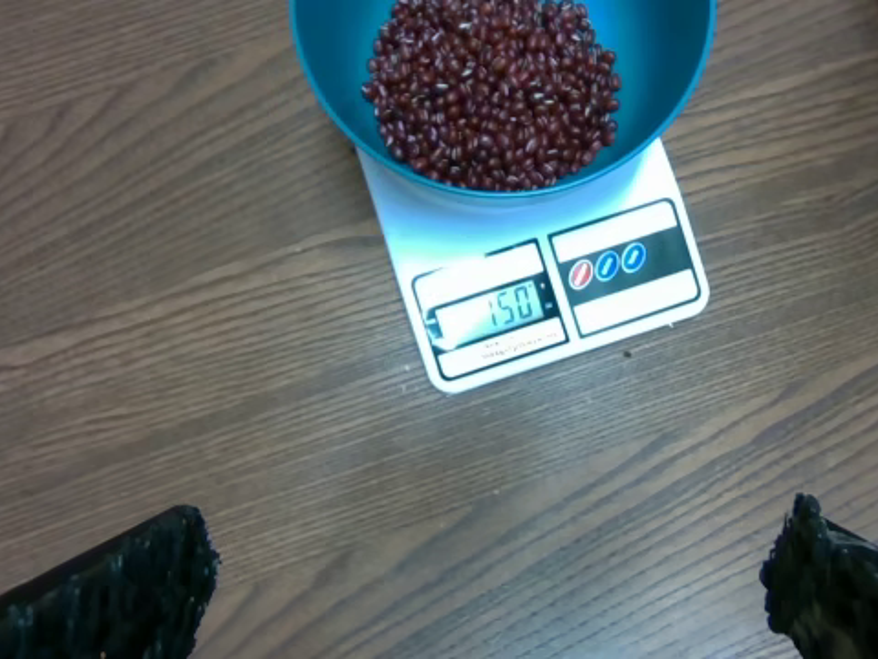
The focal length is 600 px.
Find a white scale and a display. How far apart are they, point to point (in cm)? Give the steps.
White scale: pixel (540, 277), depth: about 30.3 cm
Display: pixel (503, 310), depth: about 30.3 cm
Difference across the image: about 2.5 cm
Depth difference = 30.3 - 30.3 = 0.0 cm
Distance = sqrt(difference across the image^2 + depth difference^2) = sqrt(2.5^2 + 0.0^2) = 2.5 cm
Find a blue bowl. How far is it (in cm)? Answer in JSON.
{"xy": [657, 30], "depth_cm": 27.1}
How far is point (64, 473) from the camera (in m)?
0.31
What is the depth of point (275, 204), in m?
0.33
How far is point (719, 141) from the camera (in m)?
0.33
